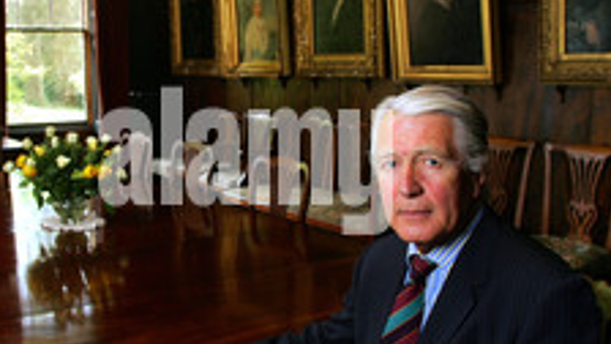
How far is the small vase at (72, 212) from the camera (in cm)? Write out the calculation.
Edges: (41, 222), (102, 214)
Actual size ≈ 26.3 cm
Apparent size = √((102 − 41)² + (222 − 214)²) = 62 px
Focal length ≈ 770 px
Distance from the camera = focal length × actual size / apparent size = 770 × 26.3 / 62 = 326.6 cm
